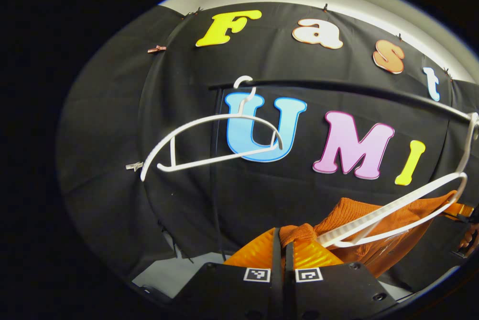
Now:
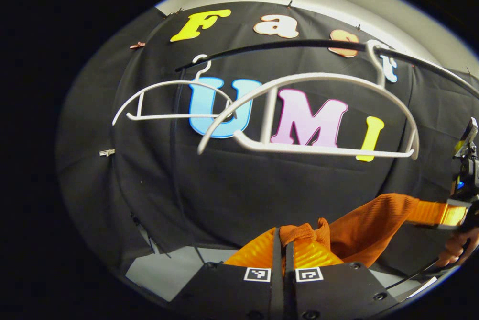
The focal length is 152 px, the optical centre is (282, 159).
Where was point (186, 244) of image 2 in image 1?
[212, 250]
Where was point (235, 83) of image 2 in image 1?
[277, 102]
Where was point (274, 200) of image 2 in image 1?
[310, 221]
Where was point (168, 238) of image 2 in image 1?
[195, 245]
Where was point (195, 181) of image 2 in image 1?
[231, 200]
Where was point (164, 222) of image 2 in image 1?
[193, 231]
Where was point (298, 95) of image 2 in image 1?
[345, 118]
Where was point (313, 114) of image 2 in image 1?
[360, 139]
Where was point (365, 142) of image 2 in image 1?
[406, 166]
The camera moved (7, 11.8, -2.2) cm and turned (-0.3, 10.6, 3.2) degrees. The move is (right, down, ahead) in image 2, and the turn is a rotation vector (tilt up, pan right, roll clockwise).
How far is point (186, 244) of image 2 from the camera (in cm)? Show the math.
In image 1: (212, 250)
Lens distortion: too large to triangulate
Depth by eye ~ 83.9 cm
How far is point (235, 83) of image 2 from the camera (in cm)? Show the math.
In image 1: (277, 102)
Lens distortion: too large to triangulate
Depth by eye ~ 55.6 cm
